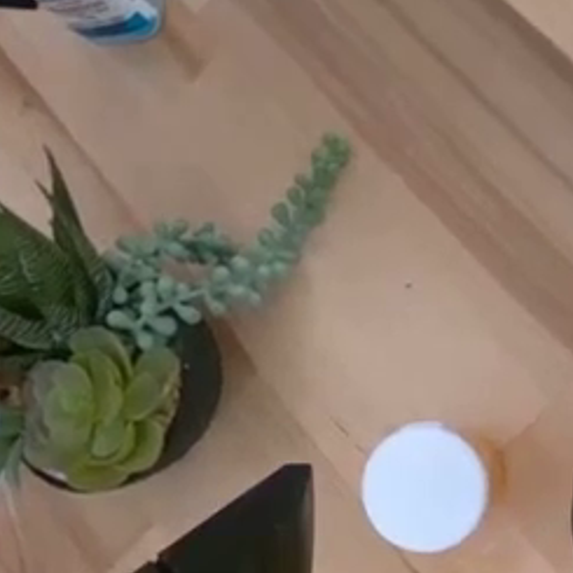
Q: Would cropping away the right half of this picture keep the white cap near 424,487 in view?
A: No.
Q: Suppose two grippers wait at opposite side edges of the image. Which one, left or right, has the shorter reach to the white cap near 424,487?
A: Right.
